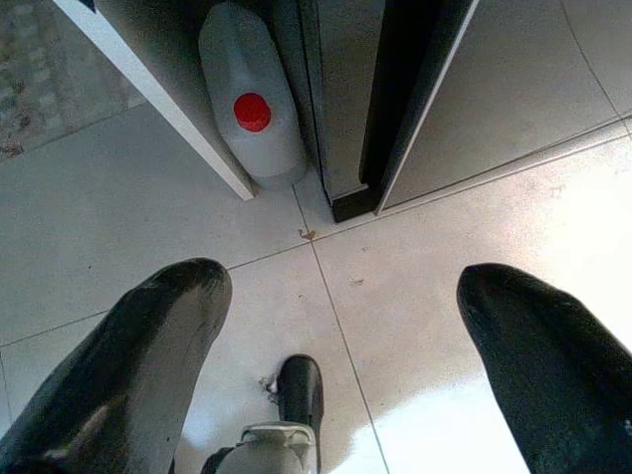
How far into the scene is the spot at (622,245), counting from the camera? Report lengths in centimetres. about 68.7 cm
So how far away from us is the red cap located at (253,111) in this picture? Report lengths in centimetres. about 49.1 cm
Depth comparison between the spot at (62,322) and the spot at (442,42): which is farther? the spot at (62,322)
